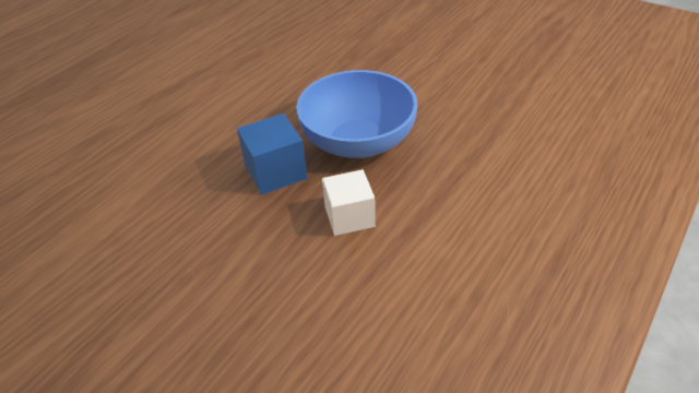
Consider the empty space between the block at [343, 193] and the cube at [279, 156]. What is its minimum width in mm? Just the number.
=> 33
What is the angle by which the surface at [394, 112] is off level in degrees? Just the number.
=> 44
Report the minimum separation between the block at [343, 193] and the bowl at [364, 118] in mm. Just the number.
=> 22
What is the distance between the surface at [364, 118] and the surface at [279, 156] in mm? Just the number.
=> 96
